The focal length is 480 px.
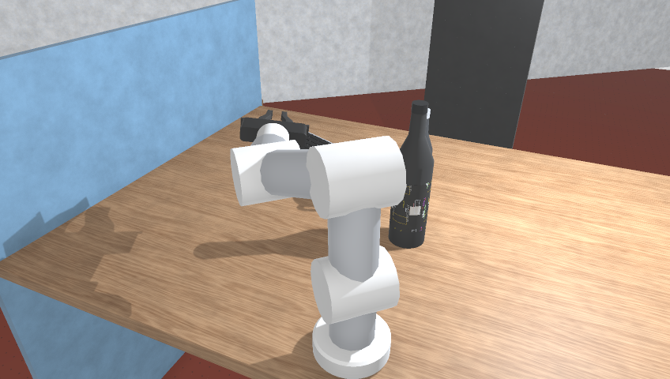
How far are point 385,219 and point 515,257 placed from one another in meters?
0.28

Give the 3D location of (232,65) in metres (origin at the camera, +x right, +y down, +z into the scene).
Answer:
(-0.322, -0.389, 1.508)

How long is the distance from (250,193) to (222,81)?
2.798 feet

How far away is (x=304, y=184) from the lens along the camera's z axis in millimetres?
641

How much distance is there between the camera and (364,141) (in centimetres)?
60.0

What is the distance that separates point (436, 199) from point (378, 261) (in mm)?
540

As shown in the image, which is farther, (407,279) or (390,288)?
(407,279)

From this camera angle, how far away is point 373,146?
1.936ft

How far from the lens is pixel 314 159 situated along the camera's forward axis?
1.959 ft

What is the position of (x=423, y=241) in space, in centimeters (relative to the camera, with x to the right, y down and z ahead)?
(18.4, 10.8, 100.1)

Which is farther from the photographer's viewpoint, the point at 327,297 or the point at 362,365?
the point at 362,365

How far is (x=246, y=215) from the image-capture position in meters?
1.09

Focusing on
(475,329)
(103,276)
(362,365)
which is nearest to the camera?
(362,365)

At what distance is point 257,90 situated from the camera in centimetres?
167.4

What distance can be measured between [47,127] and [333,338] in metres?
0.72

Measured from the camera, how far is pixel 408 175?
2.971 feet

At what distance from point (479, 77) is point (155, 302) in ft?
6.03

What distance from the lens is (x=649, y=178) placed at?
1.27m

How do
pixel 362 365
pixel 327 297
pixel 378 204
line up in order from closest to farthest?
pixel 378 204 < pixel 327 297 < pixel 362 365

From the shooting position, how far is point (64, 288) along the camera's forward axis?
0.87m

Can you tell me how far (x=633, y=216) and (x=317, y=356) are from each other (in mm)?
829

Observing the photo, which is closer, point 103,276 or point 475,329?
point 475,329

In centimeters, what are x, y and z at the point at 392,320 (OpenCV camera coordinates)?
(9.7, 22.3, 81.2)
